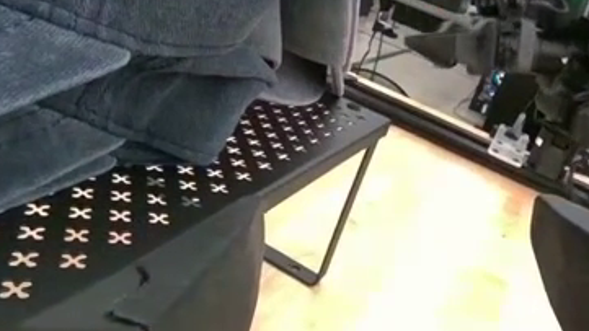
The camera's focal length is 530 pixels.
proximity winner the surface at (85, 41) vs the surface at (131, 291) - the surface at (131, 291)
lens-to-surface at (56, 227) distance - 15.3 cm
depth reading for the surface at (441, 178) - 63.4 cm
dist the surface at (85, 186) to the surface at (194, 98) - 4.4 cm
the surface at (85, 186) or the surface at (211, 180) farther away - the surface at (211, 180)
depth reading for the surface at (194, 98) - 18.1 cm
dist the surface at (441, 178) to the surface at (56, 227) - 54.0 cm
